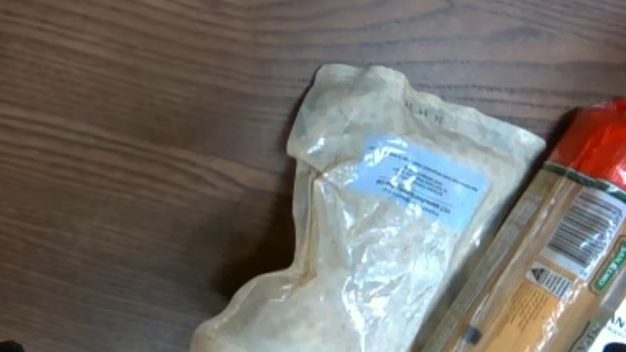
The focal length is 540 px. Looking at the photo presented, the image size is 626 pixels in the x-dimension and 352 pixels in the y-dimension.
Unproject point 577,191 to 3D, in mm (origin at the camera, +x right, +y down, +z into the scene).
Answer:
(139, 8, 282)

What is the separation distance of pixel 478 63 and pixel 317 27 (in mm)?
98

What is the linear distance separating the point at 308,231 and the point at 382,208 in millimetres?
42

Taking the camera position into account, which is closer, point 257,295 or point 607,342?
point 257,295

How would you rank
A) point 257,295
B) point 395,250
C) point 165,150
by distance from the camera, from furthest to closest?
point 165,150
point 395,250
point 257,295

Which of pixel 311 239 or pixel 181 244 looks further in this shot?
pixel 181 244

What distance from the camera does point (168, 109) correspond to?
0.312 m

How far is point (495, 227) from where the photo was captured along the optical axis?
0.314 meters

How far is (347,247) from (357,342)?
56 millimetres

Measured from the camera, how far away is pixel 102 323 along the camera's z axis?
322 millimetres

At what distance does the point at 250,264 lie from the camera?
323mm

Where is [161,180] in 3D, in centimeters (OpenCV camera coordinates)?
(-9.0, 0.3, 31.6)

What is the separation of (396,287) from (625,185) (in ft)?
0.417

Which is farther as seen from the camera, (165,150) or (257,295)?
(165,150)

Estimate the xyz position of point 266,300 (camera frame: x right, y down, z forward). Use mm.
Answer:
(-24, 64, 273)

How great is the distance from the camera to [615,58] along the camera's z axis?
323mm

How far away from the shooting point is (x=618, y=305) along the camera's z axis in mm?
280

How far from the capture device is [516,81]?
32.1 centimetres

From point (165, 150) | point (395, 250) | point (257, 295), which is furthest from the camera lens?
point (165, 150)

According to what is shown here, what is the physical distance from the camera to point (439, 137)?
0.291 m

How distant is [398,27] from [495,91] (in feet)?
0.228

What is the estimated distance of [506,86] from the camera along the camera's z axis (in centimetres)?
32.1

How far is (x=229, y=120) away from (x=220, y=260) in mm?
84
